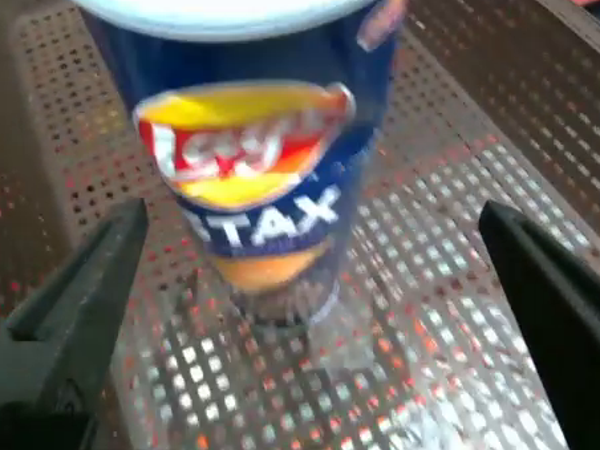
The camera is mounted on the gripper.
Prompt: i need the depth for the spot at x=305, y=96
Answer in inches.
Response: 3.6 inches.

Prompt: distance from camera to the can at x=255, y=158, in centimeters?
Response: 10.7 centimeters.

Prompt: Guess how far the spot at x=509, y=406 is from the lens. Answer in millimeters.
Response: 235 millimeters.

